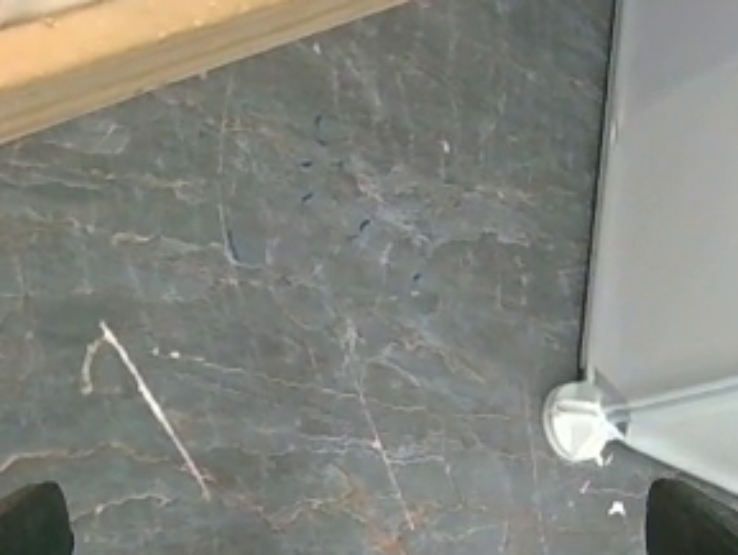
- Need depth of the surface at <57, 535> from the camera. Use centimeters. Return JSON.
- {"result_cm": 14.3}
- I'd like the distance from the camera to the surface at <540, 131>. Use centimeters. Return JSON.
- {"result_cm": 49.8}
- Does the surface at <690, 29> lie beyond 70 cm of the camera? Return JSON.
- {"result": false}
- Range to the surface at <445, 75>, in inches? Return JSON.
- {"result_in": 18.5}
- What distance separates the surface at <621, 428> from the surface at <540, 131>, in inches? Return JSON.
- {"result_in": 5.9}
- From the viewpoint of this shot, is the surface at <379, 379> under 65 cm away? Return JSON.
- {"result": true}
